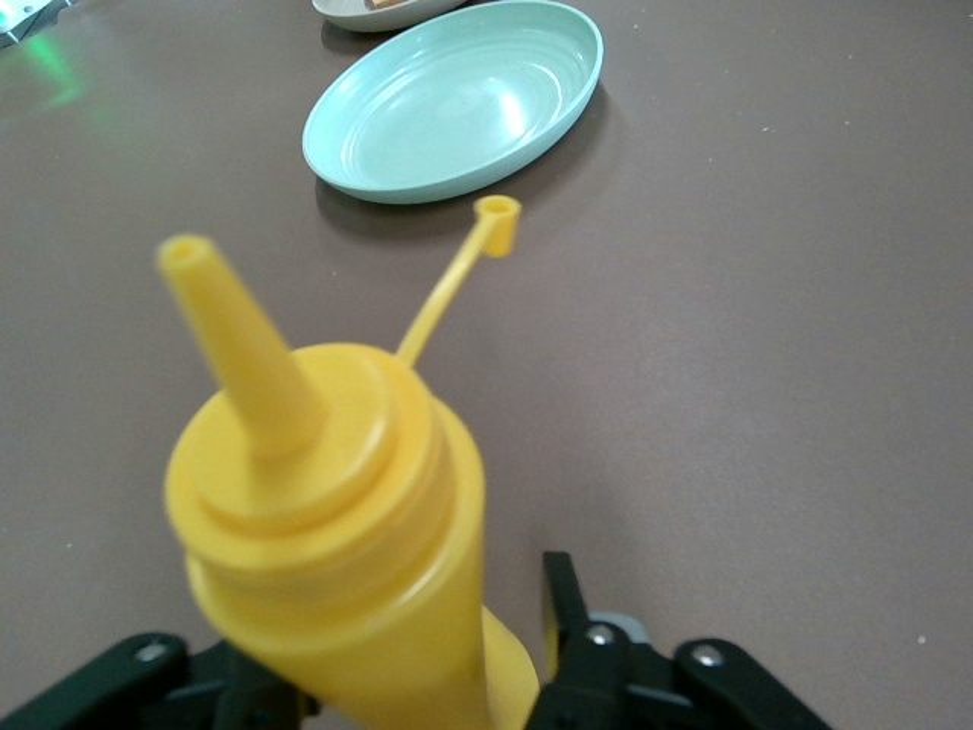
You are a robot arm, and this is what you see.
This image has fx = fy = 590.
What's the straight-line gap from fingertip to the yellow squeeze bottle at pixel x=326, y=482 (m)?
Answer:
That's about 0.10 m.
